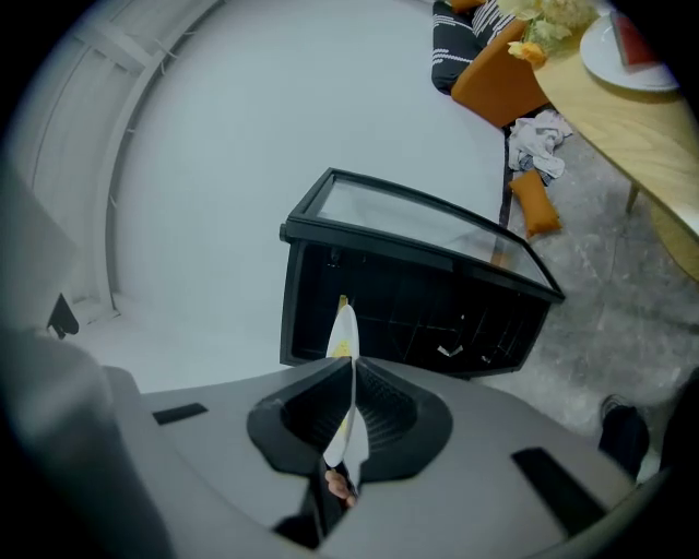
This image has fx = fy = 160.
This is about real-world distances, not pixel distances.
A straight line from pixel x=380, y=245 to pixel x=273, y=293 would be 59.2 cm long.
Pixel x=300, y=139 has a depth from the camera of 57.7 cm.
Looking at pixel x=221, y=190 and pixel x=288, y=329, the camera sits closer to pixel x=288, y=329.
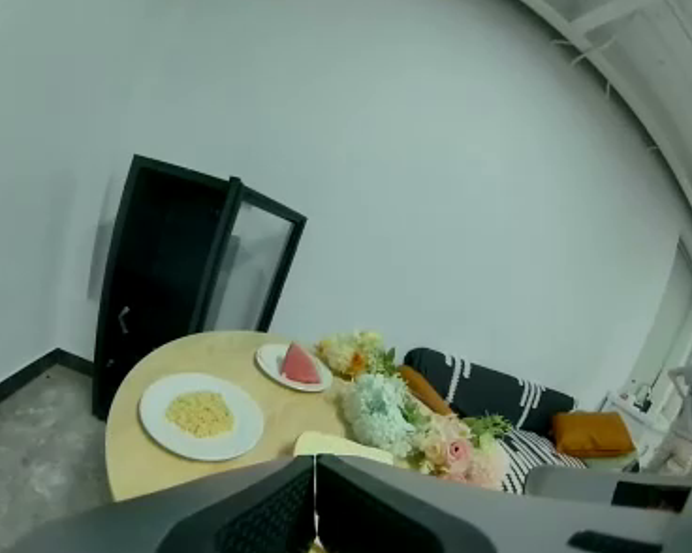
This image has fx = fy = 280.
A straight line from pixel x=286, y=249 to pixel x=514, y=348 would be 140.7 cm long.
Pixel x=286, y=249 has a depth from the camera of 110.2 cm.
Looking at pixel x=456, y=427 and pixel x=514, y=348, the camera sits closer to pixel x=456, y=427.
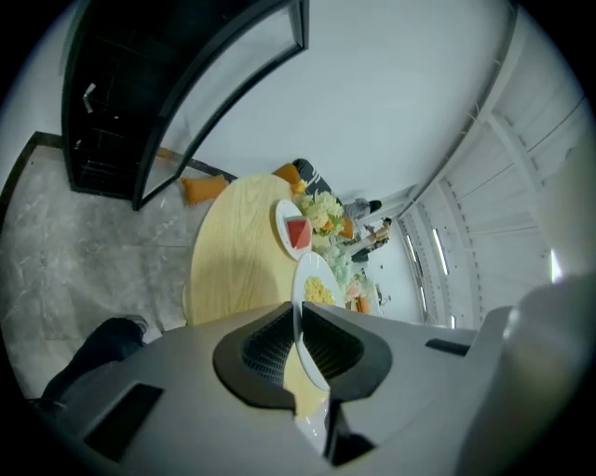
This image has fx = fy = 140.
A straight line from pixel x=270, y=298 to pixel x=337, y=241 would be 215.1 cm long.
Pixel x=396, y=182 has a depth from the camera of 214.6 cm.
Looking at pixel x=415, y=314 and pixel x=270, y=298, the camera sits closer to pixel x=270, y=298.
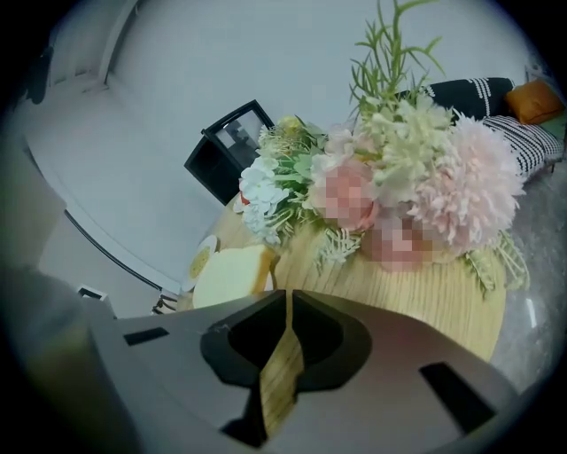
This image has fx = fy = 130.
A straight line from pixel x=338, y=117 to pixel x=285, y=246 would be 98.2 cm long.
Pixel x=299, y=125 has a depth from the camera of 23.2 cm.
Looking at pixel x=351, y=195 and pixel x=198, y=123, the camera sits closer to pixel x=351, y=195.
